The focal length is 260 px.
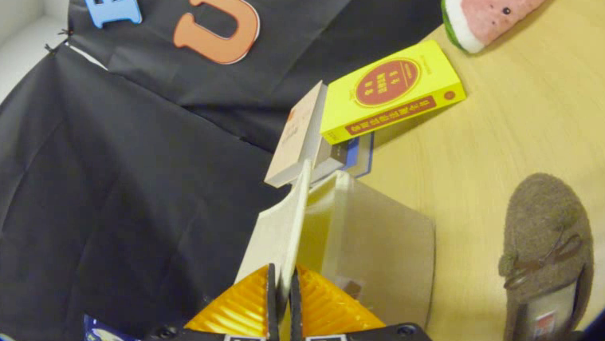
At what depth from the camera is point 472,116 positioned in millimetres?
308

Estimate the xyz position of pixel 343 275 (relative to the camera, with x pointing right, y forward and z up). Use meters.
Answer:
(0.031, 0.175, -0.089)

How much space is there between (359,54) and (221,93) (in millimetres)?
551

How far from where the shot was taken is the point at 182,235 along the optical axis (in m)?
0.909

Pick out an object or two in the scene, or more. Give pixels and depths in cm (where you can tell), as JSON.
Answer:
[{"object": "translucent white plastic storage box", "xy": [371, 251], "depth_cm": 20.1}, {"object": "yellow book", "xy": [390, 88], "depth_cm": 40.9}, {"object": "small bow", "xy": [543, 259]}, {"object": "light wooden table", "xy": [538, 109]}]

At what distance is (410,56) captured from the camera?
1.382ft

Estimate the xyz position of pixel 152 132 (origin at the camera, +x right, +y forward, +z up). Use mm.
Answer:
(-645, 962, 175)

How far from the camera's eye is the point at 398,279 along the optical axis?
205mm

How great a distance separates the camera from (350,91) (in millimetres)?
484

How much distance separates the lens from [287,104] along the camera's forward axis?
0.893 m

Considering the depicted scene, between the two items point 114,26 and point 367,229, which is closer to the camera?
point 367,229

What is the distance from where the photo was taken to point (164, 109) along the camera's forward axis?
3.263ft

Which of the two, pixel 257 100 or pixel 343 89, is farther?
pixel 257 100

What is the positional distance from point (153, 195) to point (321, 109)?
2.556ft

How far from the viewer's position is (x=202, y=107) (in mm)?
993

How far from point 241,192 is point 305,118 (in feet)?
1.899
